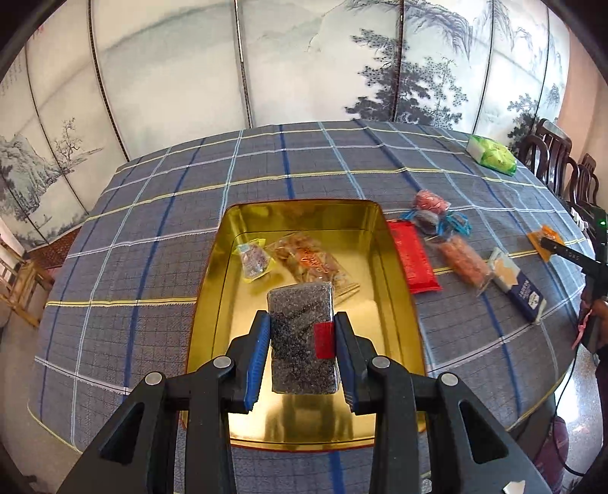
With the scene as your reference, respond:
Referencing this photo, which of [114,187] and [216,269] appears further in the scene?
[114,187]

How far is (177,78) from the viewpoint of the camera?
0.482 m

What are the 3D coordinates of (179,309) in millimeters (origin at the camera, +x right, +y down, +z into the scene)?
(-136, 56, 228)

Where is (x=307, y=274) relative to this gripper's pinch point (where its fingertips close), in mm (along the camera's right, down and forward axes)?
(5, -19, 100)

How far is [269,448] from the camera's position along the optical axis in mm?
110

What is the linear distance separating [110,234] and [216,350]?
0.321 m

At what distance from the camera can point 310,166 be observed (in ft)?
1.303

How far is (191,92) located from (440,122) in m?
0.930

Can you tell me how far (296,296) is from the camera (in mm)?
118

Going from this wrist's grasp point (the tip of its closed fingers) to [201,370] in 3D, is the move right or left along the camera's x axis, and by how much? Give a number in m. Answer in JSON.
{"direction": "left", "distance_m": 0.035}

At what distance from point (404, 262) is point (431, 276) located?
3.5 centimetres

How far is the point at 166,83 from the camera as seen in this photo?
1.584 ft

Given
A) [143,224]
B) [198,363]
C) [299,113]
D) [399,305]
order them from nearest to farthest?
[198,363]
[399,305]
[143,224]
[299,113]

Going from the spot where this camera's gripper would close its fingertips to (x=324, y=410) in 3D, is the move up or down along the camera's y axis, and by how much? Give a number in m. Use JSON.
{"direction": "down", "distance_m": 0.093}

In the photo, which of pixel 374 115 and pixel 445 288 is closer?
pixel 445 288

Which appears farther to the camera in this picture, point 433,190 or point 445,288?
point 433,190

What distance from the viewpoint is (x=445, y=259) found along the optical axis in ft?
0.842

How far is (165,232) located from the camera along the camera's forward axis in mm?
307

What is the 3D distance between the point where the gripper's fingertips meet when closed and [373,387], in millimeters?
68

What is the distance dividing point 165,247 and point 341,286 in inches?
9.59

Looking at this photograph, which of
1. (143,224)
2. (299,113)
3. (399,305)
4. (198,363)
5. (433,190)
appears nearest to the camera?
(198,363)

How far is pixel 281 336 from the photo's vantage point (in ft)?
0.372

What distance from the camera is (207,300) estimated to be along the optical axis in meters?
0.198

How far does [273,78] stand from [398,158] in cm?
47.0

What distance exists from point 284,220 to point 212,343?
0.525ft

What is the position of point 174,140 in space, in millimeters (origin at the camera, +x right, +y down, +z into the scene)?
(-447, -412, 651)

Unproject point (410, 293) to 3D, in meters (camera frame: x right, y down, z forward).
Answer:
(0.089, 0.029, 0.177)
